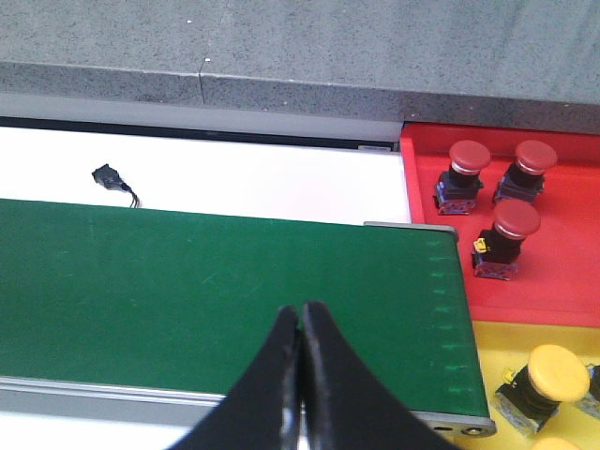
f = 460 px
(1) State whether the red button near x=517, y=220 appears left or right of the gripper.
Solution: For the red button near x=517, y=220, it's right.
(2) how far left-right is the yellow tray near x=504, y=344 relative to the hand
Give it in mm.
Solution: 167 mm to the right or so.
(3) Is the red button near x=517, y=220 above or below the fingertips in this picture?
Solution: In the picture, the red button near x=517, y=220 is above the fingertips.
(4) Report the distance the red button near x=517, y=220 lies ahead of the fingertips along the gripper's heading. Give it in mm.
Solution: The red button near x=517, y=220: 264 mm.
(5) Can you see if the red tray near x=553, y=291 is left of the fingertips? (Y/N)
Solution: N.
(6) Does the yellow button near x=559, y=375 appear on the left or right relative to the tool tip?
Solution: Easy: right.
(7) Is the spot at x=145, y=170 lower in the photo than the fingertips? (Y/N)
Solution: N.
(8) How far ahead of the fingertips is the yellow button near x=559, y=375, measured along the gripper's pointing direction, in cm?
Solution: Still 14.9 cm.
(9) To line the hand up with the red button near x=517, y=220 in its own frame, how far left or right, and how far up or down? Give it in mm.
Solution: The in-plane displacement from the gripper axis to the red button near x=517, y=220 amounts to 178 mm to the right and 70 mm down.
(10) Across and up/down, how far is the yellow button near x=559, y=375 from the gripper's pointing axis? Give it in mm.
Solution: The gripper should go 165 mm to the right and 132 mm down.
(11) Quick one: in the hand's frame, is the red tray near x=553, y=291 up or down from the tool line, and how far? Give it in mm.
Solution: In gripper coordinates, the vertical correction needed to align with the red tray near x=553, y=291 is 146 mm down.
